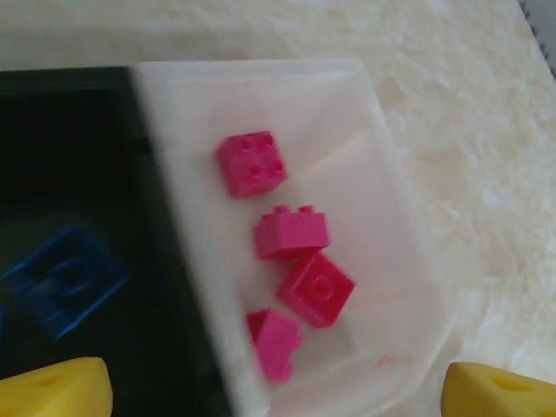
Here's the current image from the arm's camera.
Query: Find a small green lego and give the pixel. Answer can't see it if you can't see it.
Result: can't see it
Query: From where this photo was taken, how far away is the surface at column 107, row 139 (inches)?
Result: 7 inches
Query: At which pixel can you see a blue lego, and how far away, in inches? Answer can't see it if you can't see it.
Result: column 64, row 279, 8 inches
